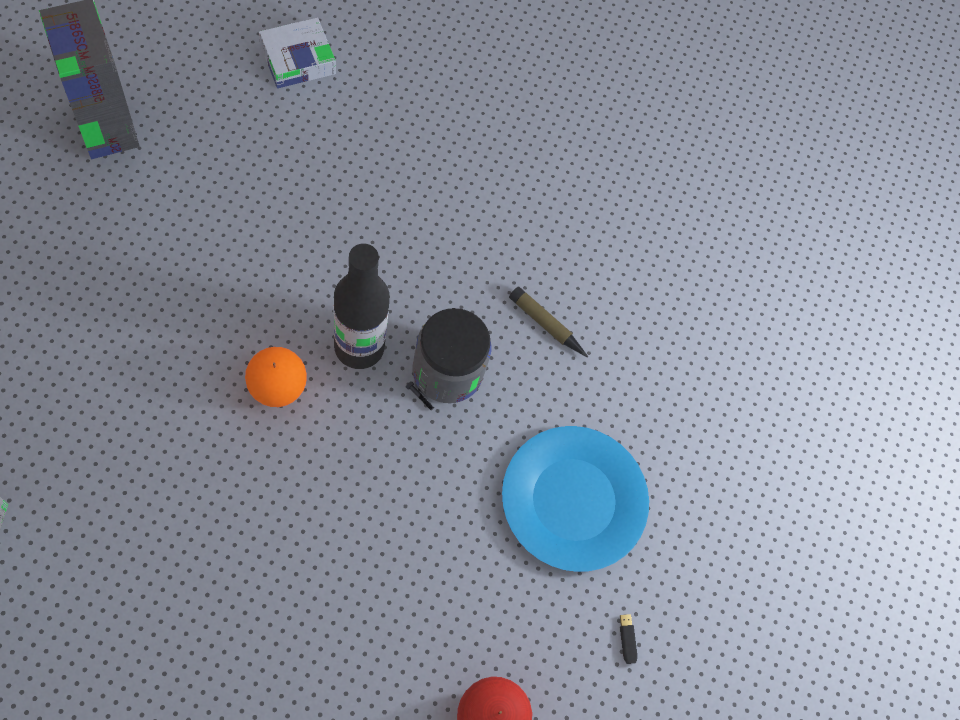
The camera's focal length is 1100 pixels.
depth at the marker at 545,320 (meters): 1.3
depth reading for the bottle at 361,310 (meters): 1.2
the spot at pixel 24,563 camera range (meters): 1.2
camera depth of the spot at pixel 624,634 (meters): 1.2
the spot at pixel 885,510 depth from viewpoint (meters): 1.3
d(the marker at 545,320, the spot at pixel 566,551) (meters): 0.3
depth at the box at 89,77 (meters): 1.2
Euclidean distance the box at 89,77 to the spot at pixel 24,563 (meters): 0.5
